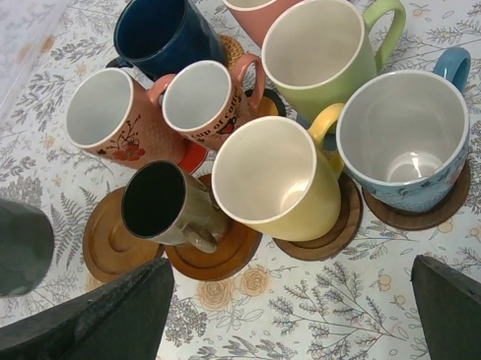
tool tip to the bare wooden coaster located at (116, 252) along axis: 7.0in
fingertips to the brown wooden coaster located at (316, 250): 9.0in
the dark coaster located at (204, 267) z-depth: 16.1in
